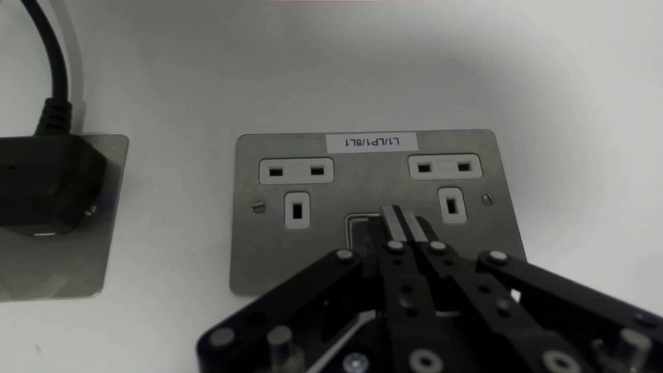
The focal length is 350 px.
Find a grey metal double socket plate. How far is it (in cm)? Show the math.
Pixel: (373, 178)
Endpoints: (232, 217), (506, 181)
Apparent size = √((506 − 232)² + (217 − 181)²) = 276 px
True size ≈ 14.8 cm
Distance = focal length × true size / apparent size = 350 × 14.8 / 276 = 18.8 cm
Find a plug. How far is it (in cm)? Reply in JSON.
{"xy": [49, 182], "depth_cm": 16.0}
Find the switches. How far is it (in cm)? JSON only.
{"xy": [358, 233], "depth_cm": 18.0}
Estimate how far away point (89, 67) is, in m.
0.213
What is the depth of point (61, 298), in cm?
16.6
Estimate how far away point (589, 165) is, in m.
0.198
